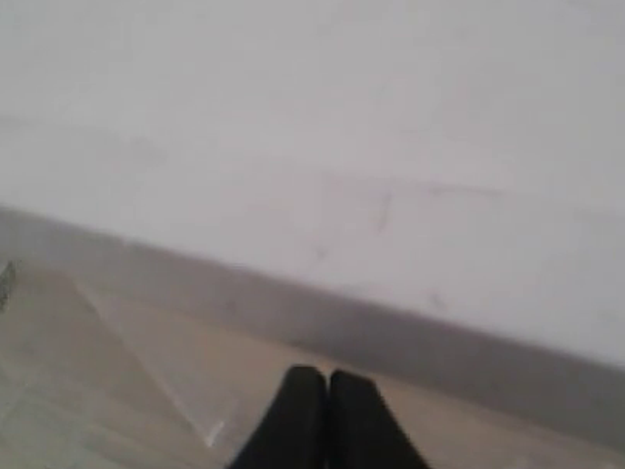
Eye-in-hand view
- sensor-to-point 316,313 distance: 10.0 cm
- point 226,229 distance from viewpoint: 10.8 cm
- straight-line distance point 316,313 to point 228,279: 1.4 cm
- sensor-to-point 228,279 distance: 10.6 cm
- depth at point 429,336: 9.1 cm
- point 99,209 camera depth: 11.9 cm
